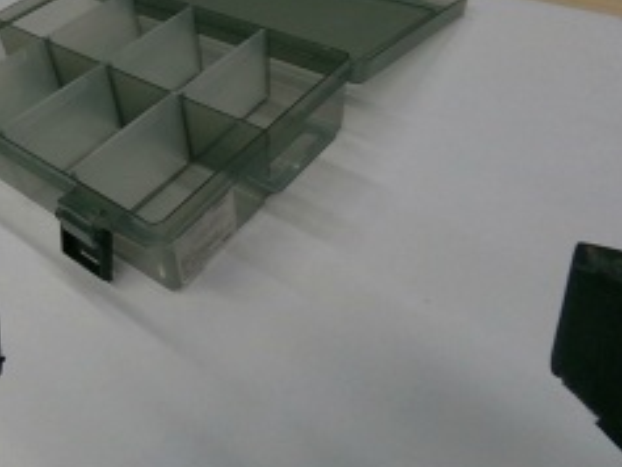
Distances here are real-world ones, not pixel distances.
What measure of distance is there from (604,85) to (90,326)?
0.892 feet

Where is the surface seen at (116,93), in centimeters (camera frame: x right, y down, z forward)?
(-9.6, -7.0, 26.9)

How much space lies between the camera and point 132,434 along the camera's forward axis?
18.4 cm

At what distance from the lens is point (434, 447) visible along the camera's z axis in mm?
185

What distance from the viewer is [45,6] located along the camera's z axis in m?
0.316

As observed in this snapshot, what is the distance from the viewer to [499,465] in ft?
0.598

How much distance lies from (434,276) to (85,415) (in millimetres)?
138

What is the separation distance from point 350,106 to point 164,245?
5.83 inches

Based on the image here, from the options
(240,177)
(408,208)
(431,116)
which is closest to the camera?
(240,177)

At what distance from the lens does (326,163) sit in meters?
0.274

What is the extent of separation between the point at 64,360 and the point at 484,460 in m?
0.144

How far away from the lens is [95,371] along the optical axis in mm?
199

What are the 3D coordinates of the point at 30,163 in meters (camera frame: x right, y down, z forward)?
(-0.114, -0.028, 0.218)

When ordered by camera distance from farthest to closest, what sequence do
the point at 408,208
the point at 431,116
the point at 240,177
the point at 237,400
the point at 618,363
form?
the point at 431,116, the point at 408,208, the point at 240,177, the point at 237,400, the point at 618,363

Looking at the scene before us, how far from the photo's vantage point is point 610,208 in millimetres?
253

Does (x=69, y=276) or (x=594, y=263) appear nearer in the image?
(x=594, y=263)

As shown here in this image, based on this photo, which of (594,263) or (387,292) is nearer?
(594,263)

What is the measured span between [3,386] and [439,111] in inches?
9.24

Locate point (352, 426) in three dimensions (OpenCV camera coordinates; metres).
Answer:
(0.013, 0.062, 0.189)

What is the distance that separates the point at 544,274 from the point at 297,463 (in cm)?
11.8

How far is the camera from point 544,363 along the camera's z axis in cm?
20.7

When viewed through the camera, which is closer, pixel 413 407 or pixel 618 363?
pixel 618 363

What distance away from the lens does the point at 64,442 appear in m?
0.181
